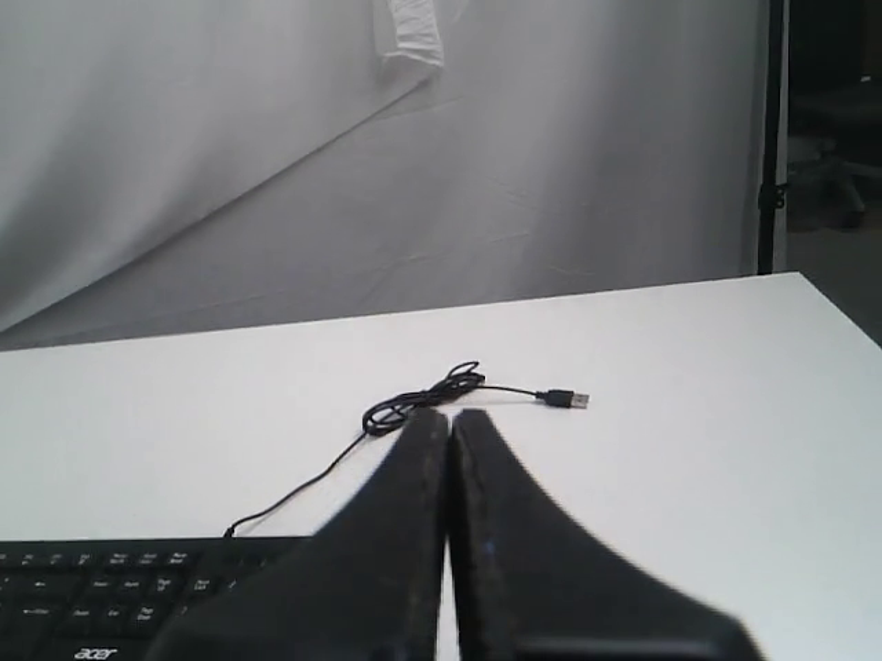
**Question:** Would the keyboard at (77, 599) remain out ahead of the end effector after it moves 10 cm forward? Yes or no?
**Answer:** Yes

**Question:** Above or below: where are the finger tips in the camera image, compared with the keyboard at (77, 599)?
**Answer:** Above

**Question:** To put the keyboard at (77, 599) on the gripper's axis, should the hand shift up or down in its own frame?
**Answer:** down

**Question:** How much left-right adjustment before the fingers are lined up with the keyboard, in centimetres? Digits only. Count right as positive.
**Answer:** -19.8

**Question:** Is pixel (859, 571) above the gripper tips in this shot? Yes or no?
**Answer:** No

